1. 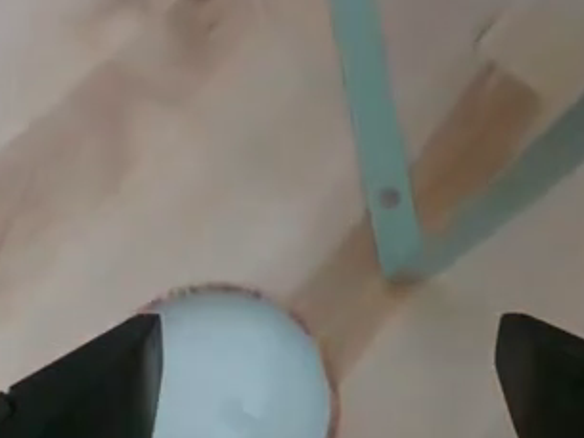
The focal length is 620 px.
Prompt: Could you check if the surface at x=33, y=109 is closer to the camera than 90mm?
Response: No

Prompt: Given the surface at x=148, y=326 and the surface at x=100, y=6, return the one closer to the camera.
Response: The surface at x=148, y=326

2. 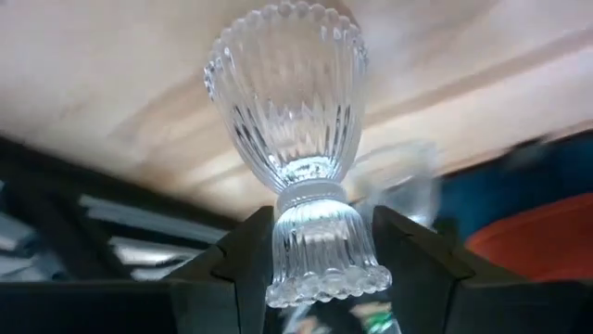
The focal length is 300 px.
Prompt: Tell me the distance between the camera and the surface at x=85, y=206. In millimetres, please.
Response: About 168mm

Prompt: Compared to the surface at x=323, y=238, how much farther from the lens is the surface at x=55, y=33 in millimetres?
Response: About 22mm

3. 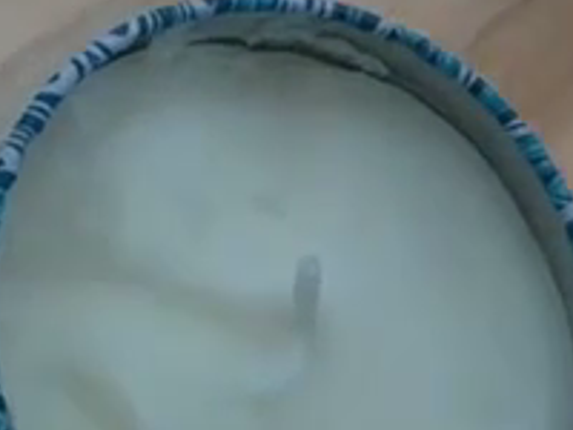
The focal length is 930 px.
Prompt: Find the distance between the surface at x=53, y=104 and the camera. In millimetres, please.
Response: About 87mm

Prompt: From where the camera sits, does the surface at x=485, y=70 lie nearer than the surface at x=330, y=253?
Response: No

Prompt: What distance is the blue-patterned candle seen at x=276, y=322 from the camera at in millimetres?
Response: About 91mm

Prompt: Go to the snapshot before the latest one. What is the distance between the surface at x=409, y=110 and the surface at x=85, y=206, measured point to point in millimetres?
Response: About 215mm

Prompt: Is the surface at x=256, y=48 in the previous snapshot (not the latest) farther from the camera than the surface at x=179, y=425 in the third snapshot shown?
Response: Yes

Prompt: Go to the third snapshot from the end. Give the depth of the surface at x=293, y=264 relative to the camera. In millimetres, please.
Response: About 208mm

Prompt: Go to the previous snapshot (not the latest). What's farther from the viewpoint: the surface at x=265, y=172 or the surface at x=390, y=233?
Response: The surface at x=265, y=172

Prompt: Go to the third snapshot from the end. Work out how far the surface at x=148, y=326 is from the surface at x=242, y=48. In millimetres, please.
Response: About 161mm

